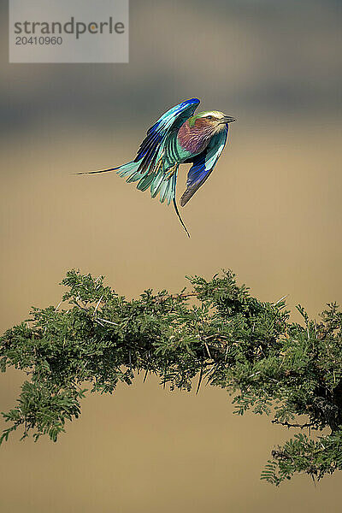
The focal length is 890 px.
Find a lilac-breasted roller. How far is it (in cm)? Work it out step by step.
Location: (176, 151)
Endpoints: (137, 187), (221, 112)
Size in the image = √((221 − 137)² + (187 − 112)²) = 113 px
True size ≈ 21.0 cm
Distance from the camera = focal length × true size ÷ size in the image = 890 × 21.0 ÷ 113 = 165.4 cm
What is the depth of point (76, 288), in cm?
132.2
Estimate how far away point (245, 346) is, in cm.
126.4
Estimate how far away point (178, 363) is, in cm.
128.6
